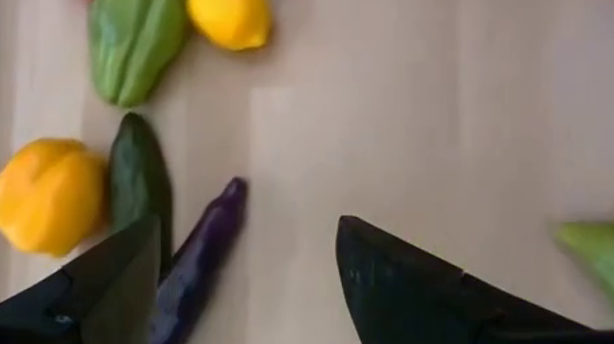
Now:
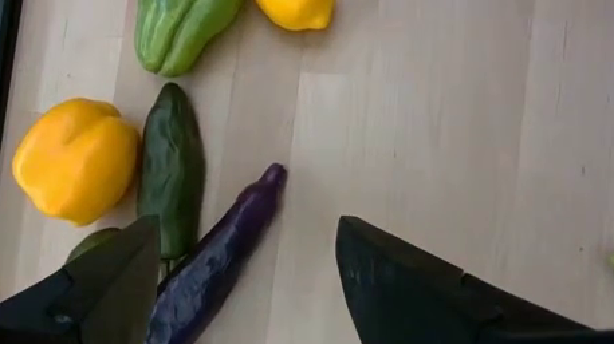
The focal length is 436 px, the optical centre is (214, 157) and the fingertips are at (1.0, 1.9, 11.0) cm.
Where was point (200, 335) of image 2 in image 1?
out of view
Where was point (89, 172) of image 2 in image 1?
[58, 205]
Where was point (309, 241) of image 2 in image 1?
[277, 246]
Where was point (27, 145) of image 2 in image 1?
out of view
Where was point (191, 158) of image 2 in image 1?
[154, 181]
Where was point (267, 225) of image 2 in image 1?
[235, 235]
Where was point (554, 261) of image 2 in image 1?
[507, 239]
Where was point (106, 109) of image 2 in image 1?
[70, 144]
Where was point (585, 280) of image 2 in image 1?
[538, 253]
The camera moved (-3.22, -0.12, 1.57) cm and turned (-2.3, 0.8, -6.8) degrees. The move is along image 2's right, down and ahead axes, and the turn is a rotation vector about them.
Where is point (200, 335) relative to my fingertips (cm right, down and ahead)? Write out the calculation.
Match in image 1: out of view, so can't triangulate
Depth by eye: about 28.9 cm
Right of the camera = (x - centre x) * depth / focal length = (200 - 214) * 28.9 / 436 = -0.9 cm
Down from the camera = (y - centre y) * depth / focal length = (335 - 157) * 28.9 / 436 = 11.8 cm
Offset = (right, down, depth) - fingertips = (-0.9, 11.8, 28.9) - (1.0, 1.9, 11.0) = (-1.9, 9.9, 17.9) cm
Is that point where the fingertips would close? no
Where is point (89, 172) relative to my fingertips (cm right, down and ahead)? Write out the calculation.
Match in image 1: (58, 205)
Lens distortion: small
With the camera's turn undone = (58, 205) rotated by (2.3, -0.8, 6.8) degrees = (48, 168)
Shift in x = 48 - 89 = -41 px
Pixels from centre = 48 - 214 = -166 px
Depth = (focal length * move right - pixels from centre * move ahead) / shift = (436 * (-3.22) - (-166) * 1.57) / (-41) = (-1403.92 - (-260.62)) / (-41) = -1143.3 / (-41) = 27.9 cm
Right of the camera = (x - centre x) * depth / focal length = (89 - 214) * 27.9 / 436 = -8.0 cm
Down from the camera = (y - centre y) * depth / focal length = (172 - 157) * 27.9 / 436 = 1.0 cm
Offset = (right, down, depth) - fingertips = (-8.0, 1.0, 27.9) - (1.0, 1.9, 11.0) = (-9.0, -0.9, 16.9) cm
Is that point where the fingertips would close? no
